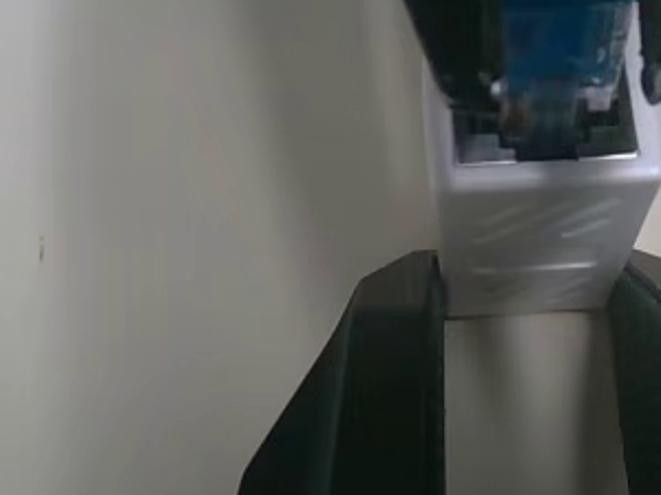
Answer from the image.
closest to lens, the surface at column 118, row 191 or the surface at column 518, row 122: surface at column 518, row 122
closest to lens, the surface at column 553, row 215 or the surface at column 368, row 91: surface at column 553, row 215
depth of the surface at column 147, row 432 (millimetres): 101
